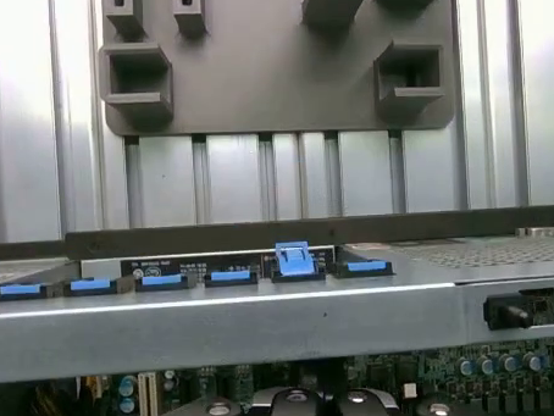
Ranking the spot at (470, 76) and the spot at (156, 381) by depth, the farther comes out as the spot at (470, 76).
